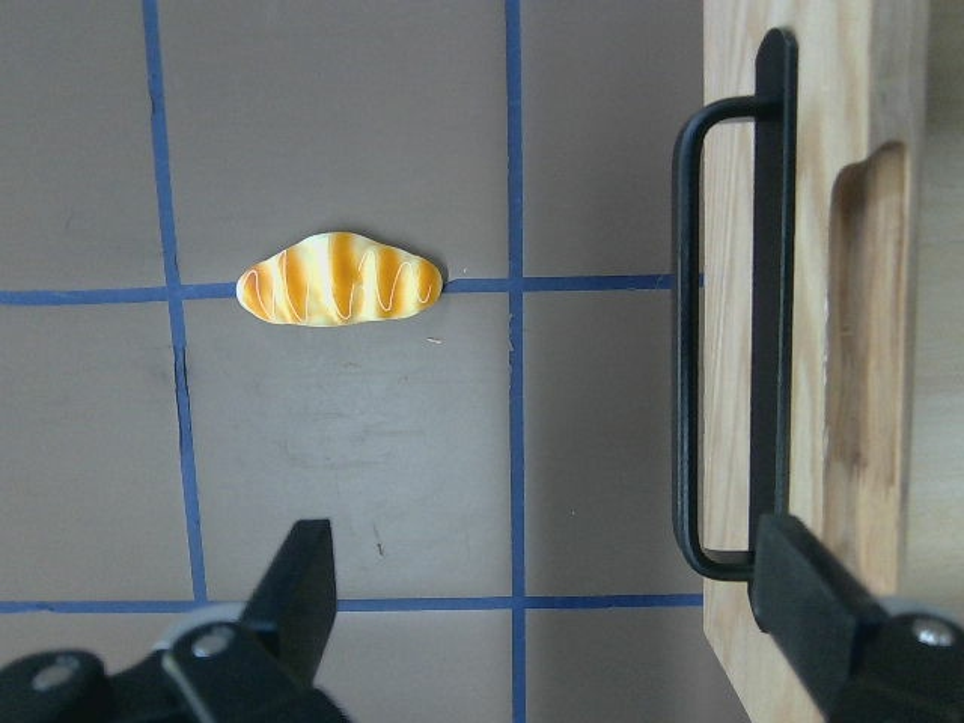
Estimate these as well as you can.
- Distance from the end of the fingers to the handle at pixel 771,106, please. (in mm)
- It's 158 millimetres.
